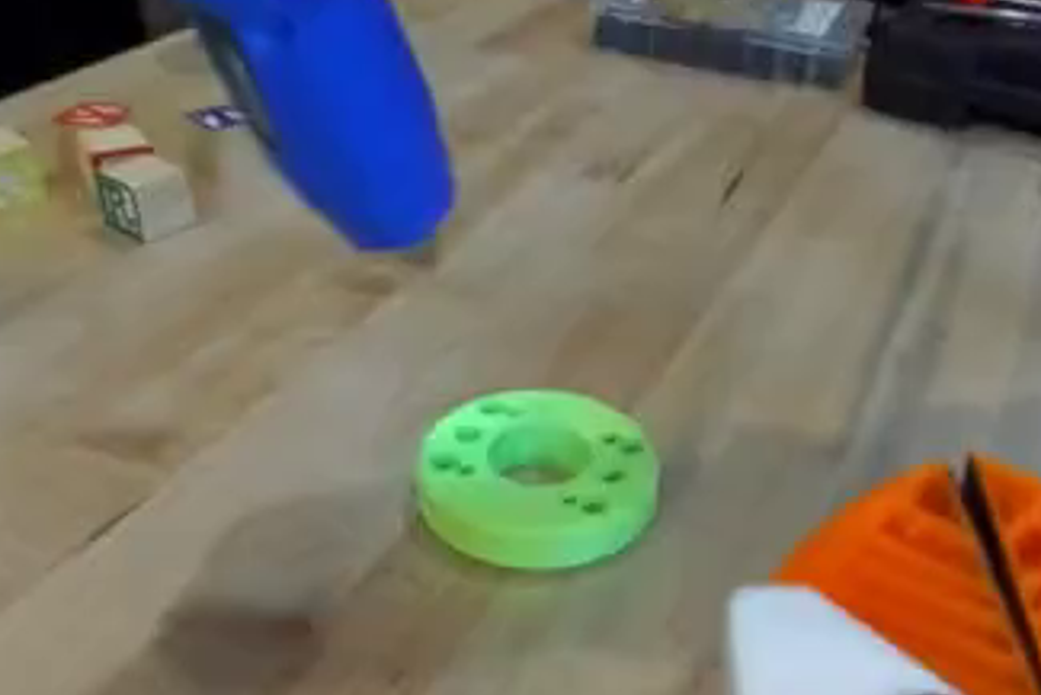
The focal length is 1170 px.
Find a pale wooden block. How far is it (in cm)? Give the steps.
Pixel: (139, 184)
Opposite edges: (104, 210), (186, 183)
Span in pixels = sqrt((186 - 104)^2 + (210 - 183)^2) = 86 px
Physical span ≈ 4.1 cm
Distance = focal length * physical span / span in pixels = 1170 * 4.1 / 86 = 55.8 cm
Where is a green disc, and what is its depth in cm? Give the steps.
Pixel: (539, 469)
Opposite edges: (418, 480), (658, 480)
Span in pixels = 658 - 418 = 240 px
Physical span ≈ 8.6 cm
Distance = focal length * physical span / span in pixels = 1170 * 8.6 / 240 = 41.9 cm
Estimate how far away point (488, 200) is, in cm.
64.1
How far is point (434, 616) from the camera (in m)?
0.384
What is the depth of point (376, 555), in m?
0.404
